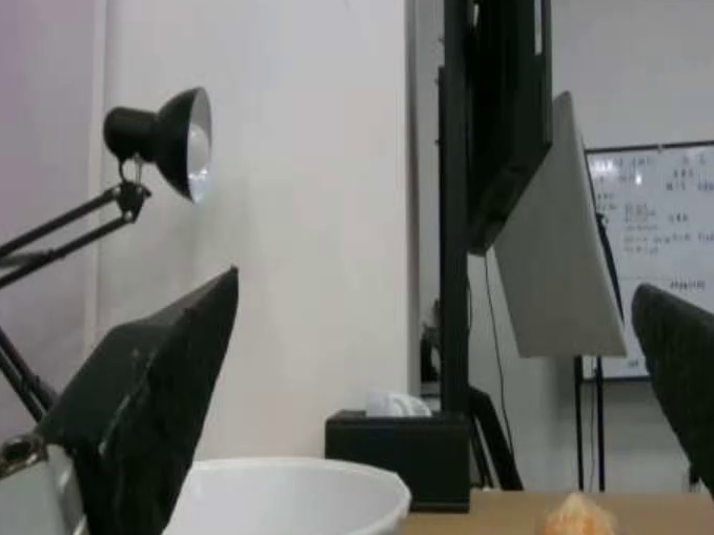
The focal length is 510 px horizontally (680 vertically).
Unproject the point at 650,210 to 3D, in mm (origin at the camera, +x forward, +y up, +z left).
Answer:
(2598, 225, -1543)

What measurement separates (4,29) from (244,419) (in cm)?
65.3

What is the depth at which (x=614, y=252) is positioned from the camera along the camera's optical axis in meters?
2.606

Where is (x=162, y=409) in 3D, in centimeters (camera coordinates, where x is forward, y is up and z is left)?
(9.9, -2.0, 3.7)

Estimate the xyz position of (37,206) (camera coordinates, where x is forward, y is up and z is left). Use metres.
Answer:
(0.898, 0.075, 0.536)

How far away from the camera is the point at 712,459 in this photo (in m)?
0.095

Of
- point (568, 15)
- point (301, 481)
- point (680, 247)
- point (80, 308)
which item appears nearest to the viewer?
point (301, 481)

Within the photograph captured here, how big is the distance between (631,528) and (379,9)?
0.707 meters

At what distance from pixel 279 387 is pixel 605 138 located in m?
2.520

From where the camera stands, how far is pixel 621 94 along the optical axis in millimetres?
2772

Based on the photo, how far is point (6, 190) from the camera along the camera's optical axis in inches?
35.70

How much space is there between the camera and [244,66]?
2.988 feet

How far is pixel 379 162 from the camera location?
86.3cm

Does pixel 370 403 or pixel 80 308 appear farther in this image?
pixel 80 308

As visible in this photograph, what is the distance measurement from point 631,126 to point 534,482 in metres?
1.583

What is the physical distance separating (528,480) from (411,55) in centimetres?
237.0

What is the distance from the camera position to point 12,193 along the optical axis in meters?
0.905

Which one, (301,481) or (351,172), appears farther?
(351,172)

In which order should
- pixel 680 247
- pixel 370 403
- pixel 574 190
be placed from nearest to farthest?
pixel 370 403 → pixel 574 190 → pixel 680 247

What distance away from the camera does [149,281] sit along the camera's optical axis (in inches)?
35.33

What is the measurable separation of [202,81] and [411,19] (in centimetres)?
38.3

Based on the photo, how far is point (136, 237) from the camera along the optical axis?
90.8 cm

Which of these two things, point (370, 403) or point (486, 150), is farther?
point (486, 150)
